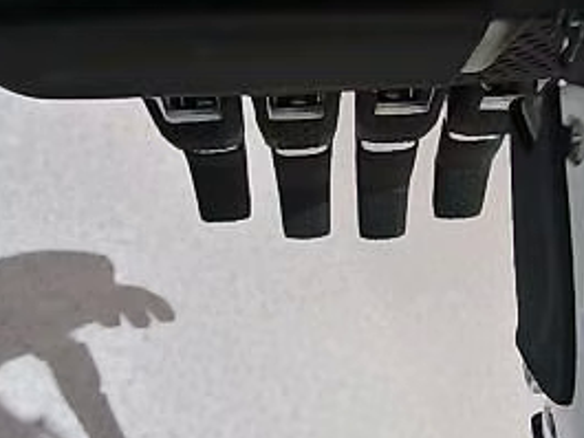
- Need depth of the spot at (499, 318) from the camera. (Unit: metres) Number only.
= 0.789
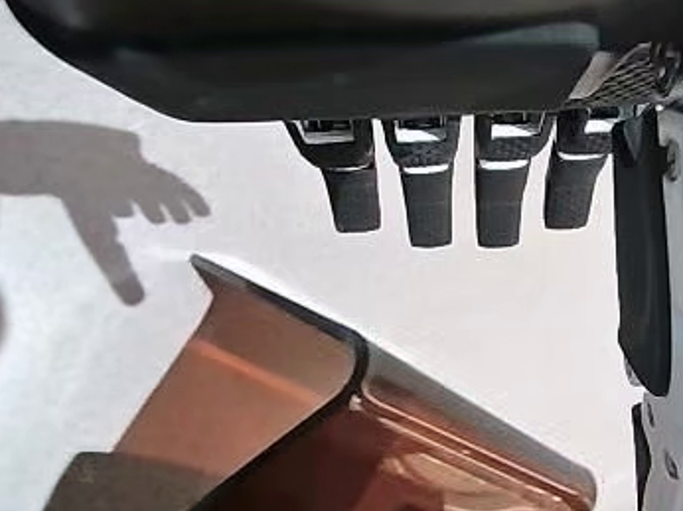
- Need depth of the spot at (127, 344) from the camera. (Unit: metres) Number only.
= 0.626
